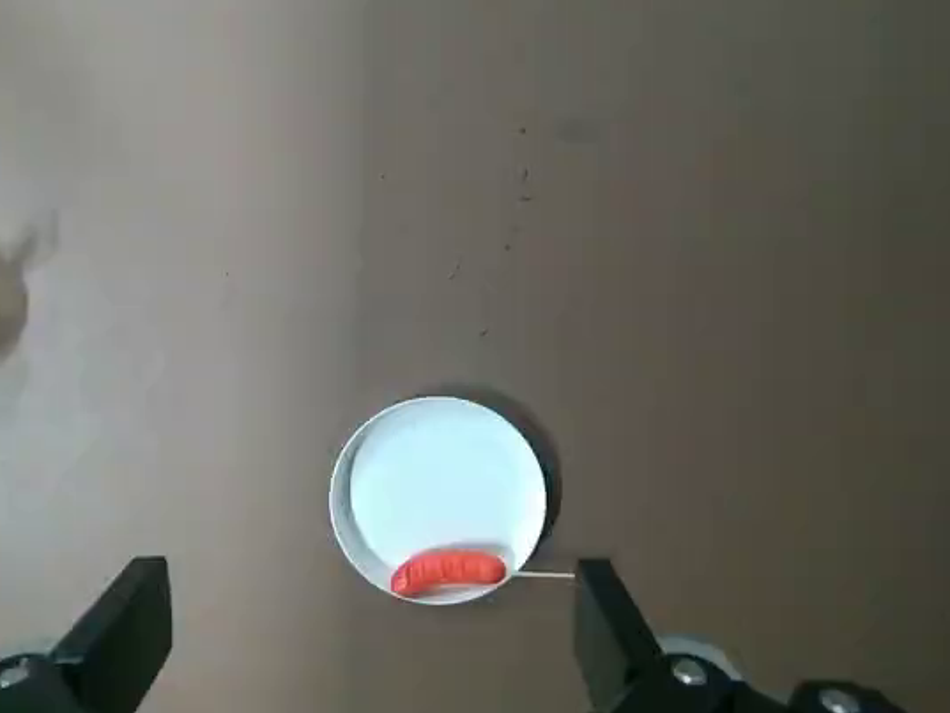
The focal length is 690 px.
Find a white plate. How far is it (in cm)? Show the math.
Position in the image: (437, 473)
Opposite edges: (331, 508), (543, 475)
Apparent size = sqrt((543 - 331)^2 + (508 - 475)^2) = 215 px
True size ≈ 18.4 cm
Depth = focal length * true size / apparent size = 690 * 18.4 / 215 = 59.1 cm
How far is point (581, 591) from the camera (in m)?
0.129
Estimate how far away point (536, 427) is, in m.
0.590
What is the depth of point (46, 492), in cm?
61.0
